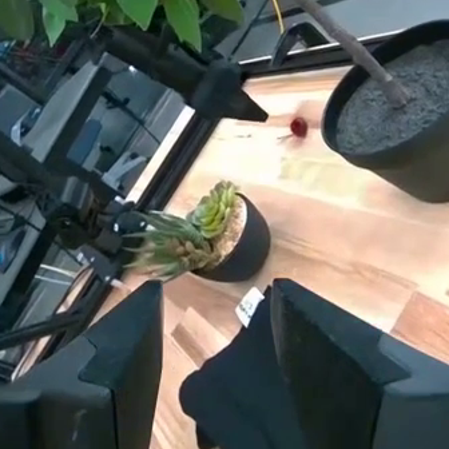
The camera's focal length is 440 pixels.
Along the horizontal axis, is the small white tag left of the end effector? (Y/N)
Answer: N
Considering only up and down in the image, which one takes the gripper away from the small white tag?
Answer: up
Does the black cloth at <234, 396> lie more than 40 centimetres away from the gripper's fingertips in a direct line? (Y/N)
Answer: N
